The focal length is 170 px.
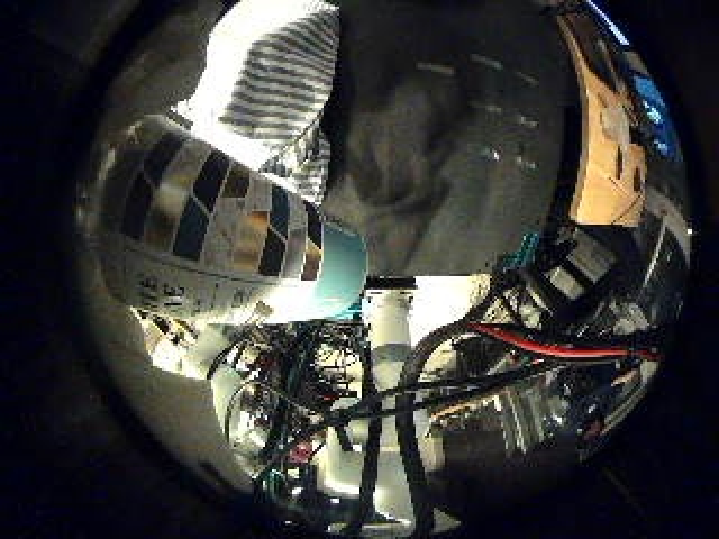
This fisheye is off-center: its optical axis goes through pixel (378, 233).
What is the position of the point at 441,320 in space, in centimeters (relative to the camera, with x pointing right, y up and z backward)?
(60.8, -94.2, -151.4)

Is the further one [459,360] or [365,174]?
[459,360]

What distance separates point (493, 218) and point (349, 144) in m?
0.244

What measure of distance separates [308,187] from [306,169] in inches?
0.88

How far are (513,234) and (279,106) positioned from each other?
38.1 cm

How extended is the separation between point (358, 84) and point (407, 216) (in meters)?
0.195

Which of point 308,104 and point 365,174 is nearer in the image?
point 308,104

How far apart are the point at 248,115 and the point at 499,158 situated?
307mm

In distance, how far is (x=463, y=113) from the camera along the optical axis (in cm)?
18.3

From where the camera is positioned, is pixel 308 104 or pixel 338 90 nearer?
pixel 308 104

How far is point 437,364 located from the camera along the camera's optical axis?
6.156 ft

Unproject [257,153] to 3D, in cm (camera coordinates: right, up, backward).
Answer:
(-13.9, 8.2, -15.3)

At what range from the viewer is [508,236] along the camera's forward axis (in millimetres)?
253

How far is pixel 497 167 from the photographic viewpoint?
0.208 meters

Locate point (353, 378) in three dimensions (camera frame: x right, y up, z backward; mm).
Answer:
(-407, -2257, -1942)

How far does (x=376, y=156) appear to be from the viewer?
21.3cm

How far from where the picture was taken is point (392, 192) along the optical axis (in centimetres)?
23.2

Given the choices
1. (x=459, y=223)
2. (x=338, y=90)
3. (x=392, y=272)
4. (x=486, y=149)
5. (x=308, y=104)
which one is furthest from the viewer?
(x=392, y=272)

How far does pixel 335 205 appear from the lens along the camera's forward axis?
0.790ft

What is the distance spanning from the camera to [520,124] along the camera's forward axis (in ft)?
0.583

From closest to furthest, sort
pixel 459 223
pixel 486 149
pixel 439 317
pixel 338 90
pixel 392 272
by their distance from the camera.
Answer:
pixel 338 90 → pixel 486 149 → pixel 459 223 → pixel 392 272 → pixel 439 317

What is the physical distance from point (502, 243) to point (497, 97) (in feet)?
0.775

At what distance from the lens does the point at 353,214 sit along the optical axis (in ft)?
0.808
